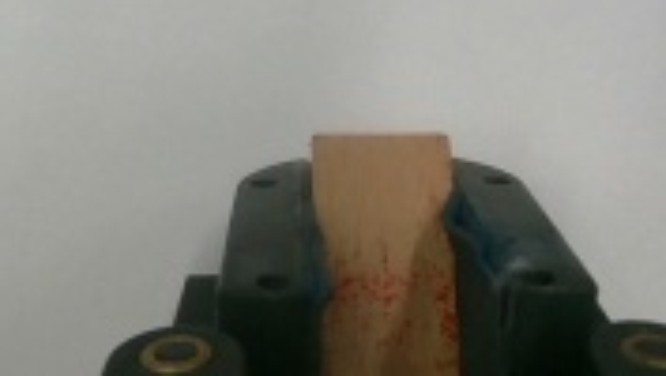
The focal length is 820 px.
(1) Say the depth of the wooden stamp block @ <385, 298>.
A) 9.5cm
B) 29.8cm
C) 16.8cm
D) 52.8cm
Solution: A
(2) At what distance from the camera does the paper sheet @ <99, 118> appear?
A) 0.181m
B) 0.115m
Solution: B
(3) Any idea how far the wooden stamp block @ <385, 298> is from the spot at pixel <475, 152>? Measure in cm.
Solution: 2.9cm.
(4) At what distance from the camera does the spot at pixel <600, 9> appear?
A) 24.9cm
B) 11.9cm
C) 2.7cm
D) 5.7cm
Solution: B
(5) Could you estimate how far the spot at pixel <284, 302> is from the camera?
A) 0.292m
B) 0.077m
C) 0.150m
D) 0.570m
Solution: B
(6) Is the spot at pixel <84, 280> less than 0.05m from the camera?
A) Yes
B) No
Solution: B
